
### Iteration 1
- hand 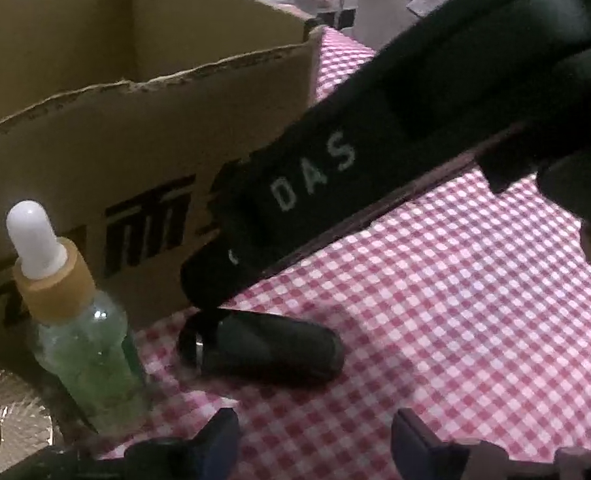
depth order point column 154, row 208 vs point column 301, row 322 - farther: Point column 301, row 322
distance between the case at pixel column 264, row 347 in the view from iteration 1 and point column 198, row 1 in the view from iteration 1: 16.3 centimeters
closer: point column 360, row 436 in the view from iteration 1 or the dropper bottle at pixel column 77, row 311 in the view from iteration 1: The dropper bottle at pixel column 77, row 311 in the view from iteration 1

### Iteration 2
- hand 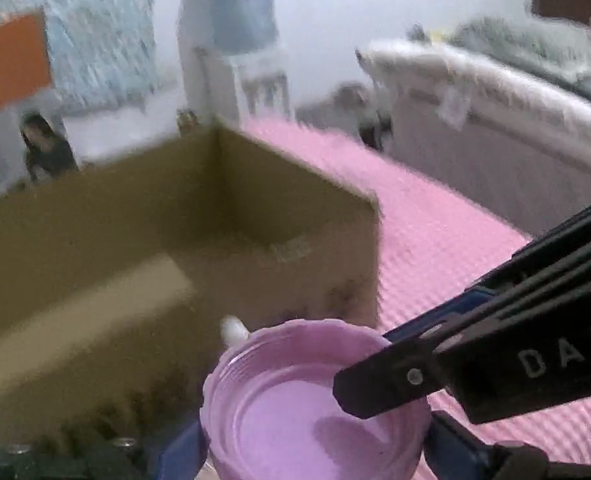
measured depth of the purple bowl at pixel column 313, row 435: 14.1 centimeters
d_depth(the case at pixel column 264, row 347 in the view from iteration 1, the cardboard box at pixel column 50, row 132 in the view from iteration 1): 5.5 centimeters
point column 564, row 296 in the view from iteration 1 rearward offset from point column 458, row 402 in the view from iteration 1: 4.1 centimeters
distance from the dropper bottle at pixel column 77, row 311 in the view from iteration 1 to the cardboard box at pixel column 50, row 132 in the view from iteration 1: 4.9 centimeters
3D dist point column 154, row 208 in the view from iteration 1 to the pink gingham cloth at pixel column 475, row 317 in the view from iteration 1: 14.3 centimeters
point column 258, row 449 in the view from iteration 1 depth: 16.1 centimeters
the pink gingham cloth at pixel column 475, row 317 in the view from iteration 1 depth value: 20.7 centimeters
